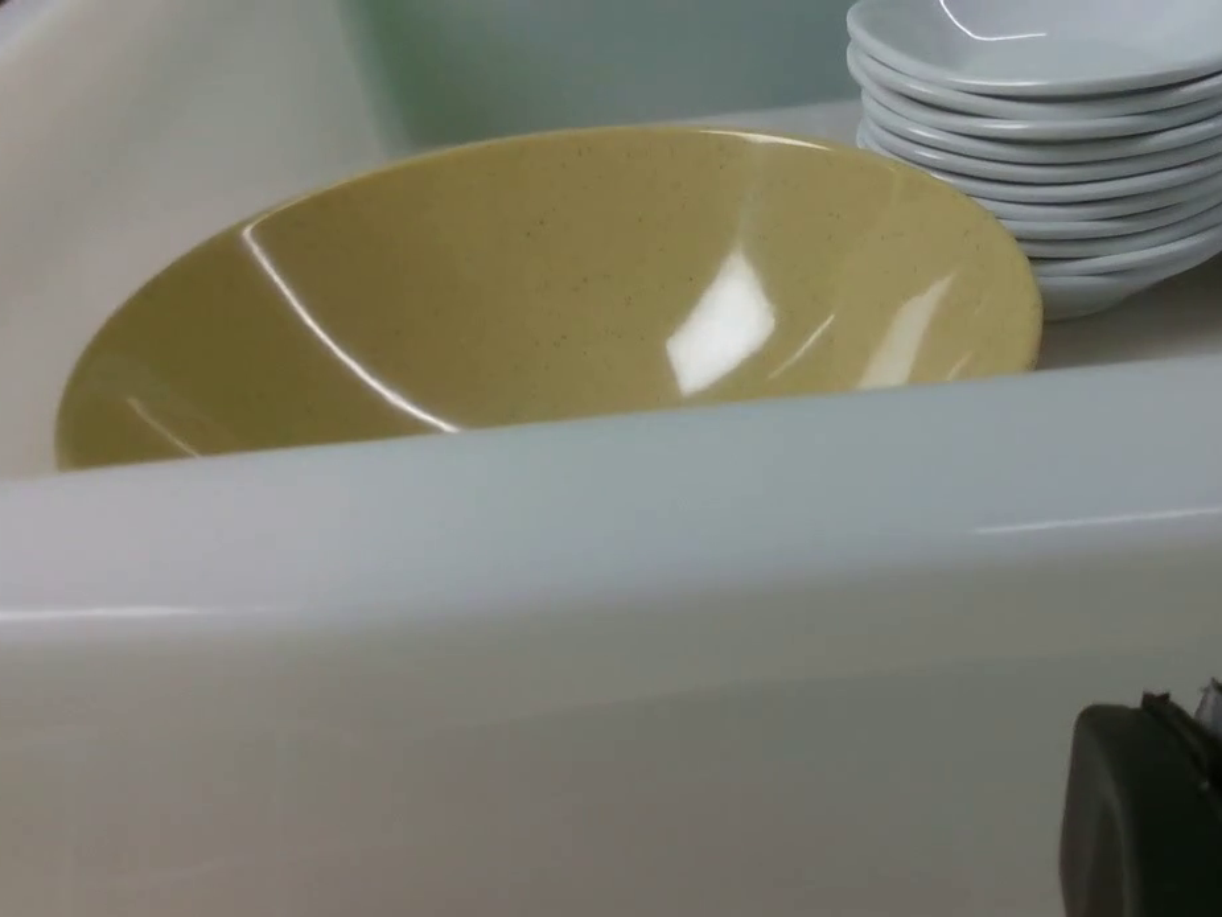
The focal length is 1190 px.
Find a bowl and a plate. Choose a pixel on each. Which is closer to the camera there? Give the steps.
Bowl: at (593, 272), depth ≈ 36.6 cm
Plate: at (1021, 48), depth ≈ 42.3 cm
Compare the depths: 36.6 < 42.3
Answer: bowl
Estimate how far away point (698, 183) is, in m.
0.37
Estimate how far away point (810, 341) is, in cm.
34.2
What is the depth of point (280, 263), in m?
0.33
